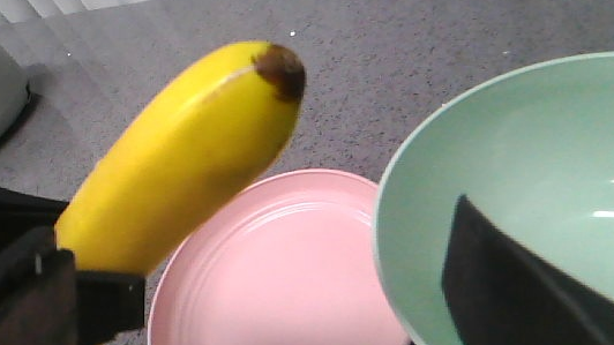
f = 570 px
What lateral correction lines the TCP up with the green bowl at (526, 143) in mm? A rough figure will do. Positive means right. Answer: 161
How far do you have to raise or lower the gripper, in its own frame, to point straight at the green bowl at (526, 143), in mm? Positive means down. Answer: 67
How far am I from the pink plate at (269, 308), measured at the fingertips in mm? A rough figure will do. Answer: 301
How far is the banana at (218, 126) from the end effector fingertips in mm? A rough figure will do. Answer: 42
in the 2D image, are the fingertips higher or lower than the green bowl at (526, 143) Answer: lower
